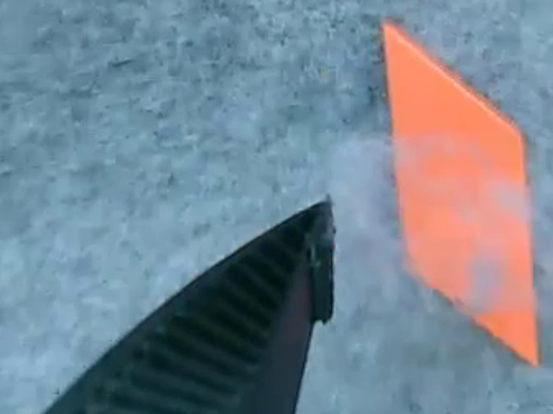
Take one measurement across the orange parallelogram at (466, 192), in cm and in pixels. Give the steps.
True size ~ 2.7 cm
Opposite edges: (398, 199), (529, 187)
Size in pixels = sqrt((529 - 398)**2 + (199 - 187)**2) = 132 px
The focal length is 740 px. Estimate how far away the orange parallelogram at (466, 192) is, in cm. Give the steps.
Depth = focal length * true size / size in pixels = 740 * 2.7 / 132 = 15.1 cm
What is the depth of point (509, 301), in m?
0.15
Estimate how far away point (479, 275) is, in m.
0.15
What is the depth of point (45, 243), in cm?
16.5
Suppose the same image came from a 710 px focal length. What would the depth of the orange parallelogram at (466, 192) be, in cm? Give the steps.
Depth = focal length * true size / size in pixels = 710 * 2.7 / 132 = 14.5 cm
